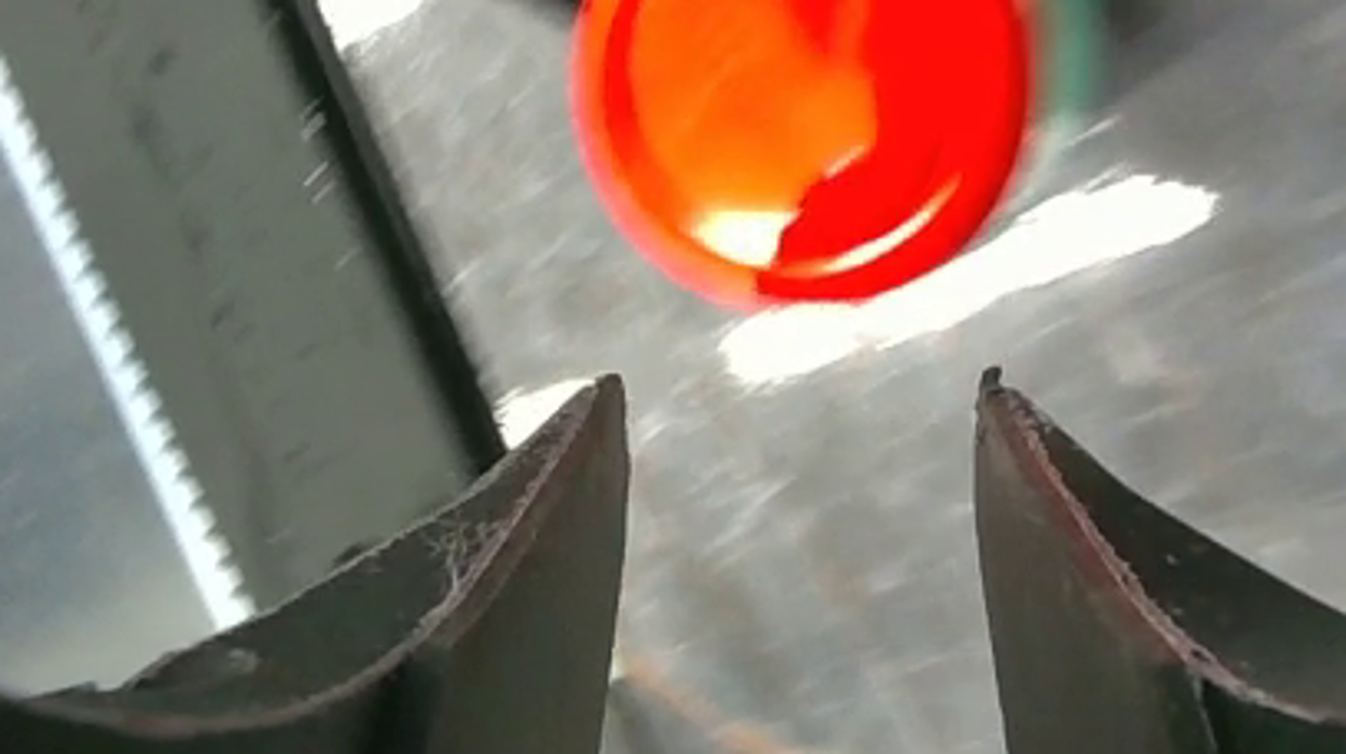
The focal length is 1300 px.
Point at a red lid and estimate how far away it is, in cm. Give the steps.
Location: (798, 41)
Edge pixels: (576, 74), (1026, 59)
Span in the image = sqrt((1026 - 576)^2 + (74 - 59)^2) = 450 px
Actual span: about 6.2 cm
Depth = focal length * actual span / span in the image = 1300 * 6.2 / 450 = 17.9 cm
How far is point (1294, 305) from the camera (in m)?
0.286
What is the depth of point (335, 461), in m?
0.406
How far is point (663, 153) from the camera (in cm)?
18.2
